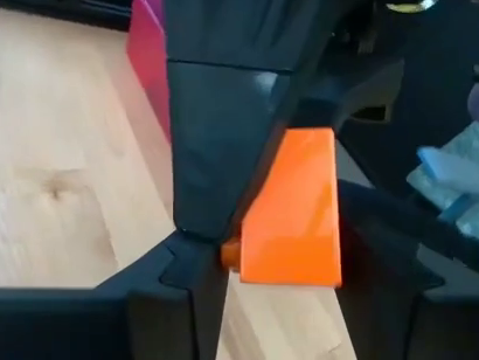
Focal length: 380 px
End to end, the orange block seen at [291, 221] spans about 3.3 cm.
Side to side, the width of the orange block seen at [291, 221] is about 1.8 cm.
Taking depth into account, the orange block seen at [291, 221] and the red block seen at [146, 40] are 33.2 cm apart.
